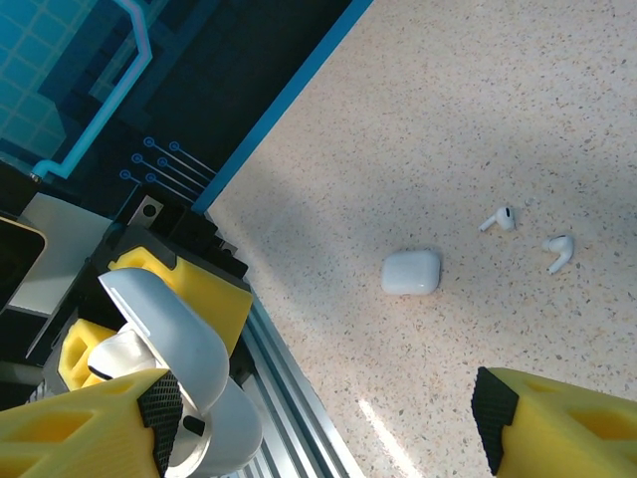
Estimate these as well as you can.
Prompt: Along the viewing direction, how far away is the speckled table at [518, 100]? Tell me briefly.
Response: The speckled table at [518, 100] sits about 40.3cm away.

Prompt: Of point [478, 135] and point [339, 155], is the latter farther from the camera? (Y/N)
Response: Y

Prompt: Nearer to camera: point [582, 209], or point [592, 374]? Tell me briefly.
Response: Point [592, 374] is the nearer one.

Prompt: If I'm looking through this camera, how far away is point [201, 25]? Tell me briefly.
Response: 63.1cm or so.

